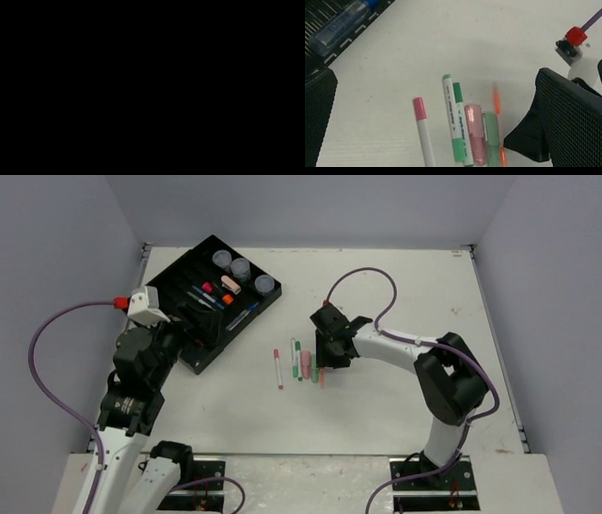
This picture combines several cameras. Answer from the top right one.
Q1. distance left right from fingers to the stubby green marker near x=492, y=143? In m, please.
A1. Just about 0.070 m right.

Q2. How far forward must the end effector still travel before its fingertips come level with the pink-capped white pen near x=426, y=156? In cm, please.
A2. I'd say 8.8 cm.

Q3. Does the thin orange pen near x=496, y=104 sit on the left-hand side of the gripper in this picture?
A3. nope

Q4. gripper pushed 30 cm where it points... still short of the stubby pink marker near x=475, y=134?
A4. nope

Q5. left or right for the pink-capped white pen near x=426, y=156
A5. Going by the photo, left.

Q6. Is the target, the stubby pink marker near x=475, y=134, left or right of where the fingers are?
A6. right

